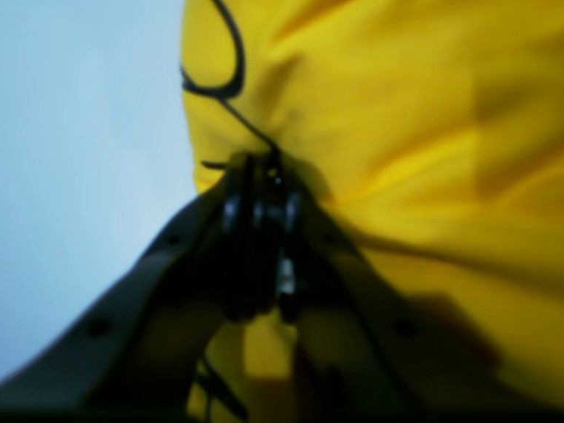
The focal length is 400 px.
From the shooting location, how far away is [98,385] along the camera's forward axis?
0.172 ft

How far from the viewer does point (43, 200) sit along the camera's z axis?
0.131 metres

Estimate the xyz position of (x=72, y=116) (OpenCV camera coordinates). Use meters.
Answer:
(-0.069, -0.031, 0.126)

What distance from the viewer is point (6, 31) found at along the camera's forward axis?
0.126 metres

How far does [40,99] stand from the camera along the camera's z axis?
4.99 inches

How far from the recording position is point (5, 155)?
130 mm

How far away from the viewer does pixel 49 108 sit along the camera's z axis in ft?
0.416

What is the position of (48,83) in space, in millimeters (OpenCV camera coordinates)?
(-77, -43, 126)

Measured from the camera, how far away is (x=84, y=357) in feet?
0.185

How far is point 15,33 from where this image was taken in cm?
12.5

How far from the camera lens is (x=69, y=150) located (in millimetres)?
127
